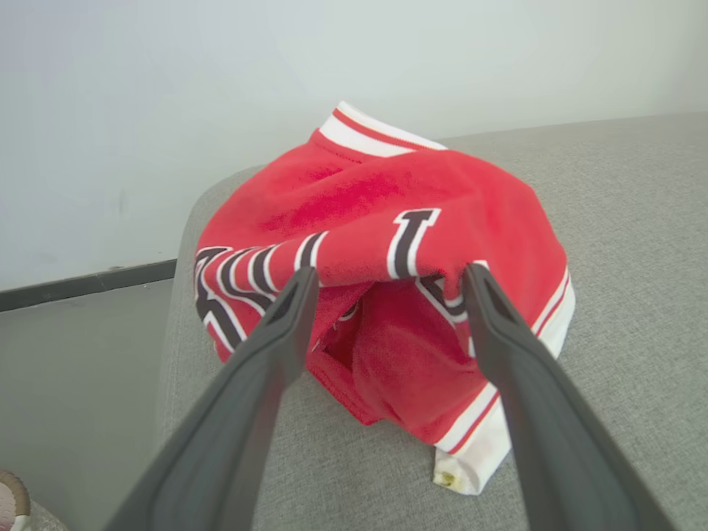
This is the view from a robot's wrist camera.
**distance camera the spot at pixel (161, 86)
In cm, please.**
Approximately 56.0 cm.

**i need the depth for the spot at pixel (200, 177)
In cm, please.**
Around 65.7 cm.

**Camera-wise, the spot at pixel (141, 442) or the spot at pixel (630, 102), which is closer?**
The spot at pixel (141, 442) is nearer the lens.

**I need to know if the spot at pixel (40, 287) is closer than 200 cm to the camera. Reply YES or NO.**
YES

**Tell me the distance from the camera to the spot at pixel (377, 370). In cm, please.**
Close to 13.5 cm.

